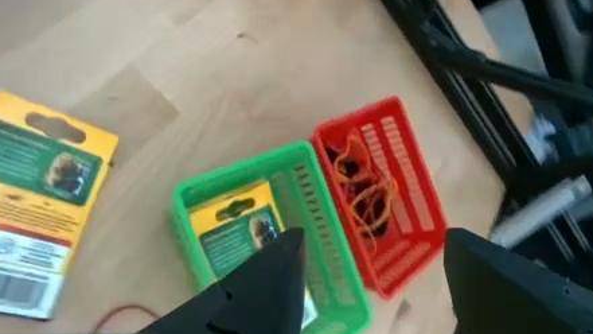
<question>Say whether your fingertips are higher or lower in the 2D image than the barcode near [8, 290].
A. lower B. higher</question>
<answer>B</answer>
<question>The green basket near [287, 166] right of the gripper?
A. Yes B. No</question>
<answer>B</answer>
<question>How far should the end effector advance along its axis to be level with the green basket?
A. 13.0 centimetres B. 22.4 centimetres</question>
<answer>B</answer>
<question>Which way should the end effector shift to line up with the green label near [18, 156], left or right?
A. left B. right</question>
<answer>A</answer>
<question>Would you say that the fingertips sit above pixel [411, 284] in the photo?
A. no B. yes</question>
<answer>B</answer>
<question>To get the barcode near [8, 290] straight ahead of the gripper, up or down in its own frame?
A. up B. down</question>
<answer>B</answer>
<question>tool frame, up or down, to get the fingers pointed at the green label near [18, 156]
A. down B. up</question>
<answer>A</answer>
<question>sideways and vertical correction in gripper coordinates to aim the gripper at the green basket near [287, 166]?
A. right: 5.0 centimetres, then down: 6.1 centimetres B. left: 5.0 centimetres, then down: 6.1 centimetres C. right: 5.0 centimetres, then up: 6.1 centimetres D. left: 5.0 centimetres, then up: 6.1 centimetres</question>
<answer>B</answer>
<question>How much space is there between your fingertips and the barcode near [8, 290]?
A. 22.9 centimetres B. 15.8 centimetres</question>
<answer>A</answer>
